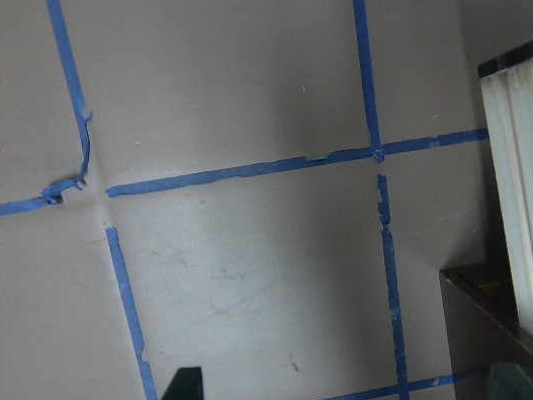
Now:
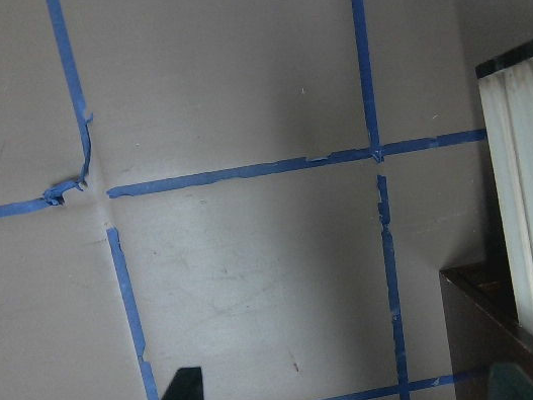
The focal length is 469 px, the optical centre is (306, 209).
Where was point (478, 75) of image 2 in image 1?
[480, 74]
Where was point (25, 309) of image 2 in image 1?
[24, 308]
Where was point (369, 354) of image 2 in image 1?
[369, 355]
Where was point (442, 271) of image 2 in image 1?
[442, 272]
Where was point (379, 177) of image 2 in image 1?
[380, 177]
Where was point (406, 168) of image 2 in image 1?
[406, 168]
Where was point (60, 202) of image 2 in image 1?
[58, 201]
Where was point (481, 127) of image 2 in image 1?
[483, 126]
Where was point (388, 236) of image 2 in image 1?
[388, 236]
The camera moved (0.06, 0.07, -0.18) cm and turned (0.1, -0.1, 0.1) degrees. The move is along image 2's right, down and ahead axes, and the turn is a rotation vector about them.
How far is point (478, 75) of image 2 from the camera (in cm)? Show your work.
Match in image 1: (480, 74)
Lens distortion: small
Corrected for the turn = (480, 74) rotated by (-0.1, 0.1, -0.1) degrees = (481, 74)
Shift in x = 481 - 478 = 3 px, too small to triangulate
Depth ≈ 31.5 cm
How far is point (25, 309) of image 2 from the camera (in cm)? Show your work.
Match in image 1: (24, 308)
Lens distortion: small
Corrected for the turn = (24, 308) rotated by (-0.1, 0.1, -0.1) degrees = (25, 309)
Shift in x = 25 - 25 = 0 px, too small to triangulate
Depth ≈ 41.4 cm
